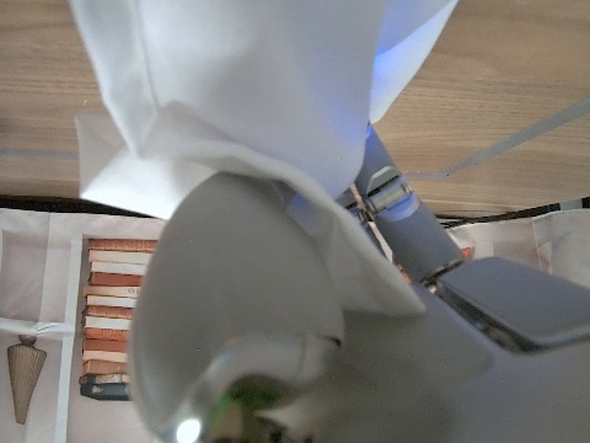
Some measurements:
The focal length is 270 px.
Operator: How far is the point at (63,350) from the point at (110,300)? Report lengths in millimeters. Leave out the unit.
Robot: 108
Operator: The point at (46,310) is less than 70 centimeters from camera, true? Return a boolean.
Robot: True
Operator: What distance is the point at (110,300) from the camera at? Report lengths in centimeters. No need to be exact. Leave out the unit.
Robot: 44
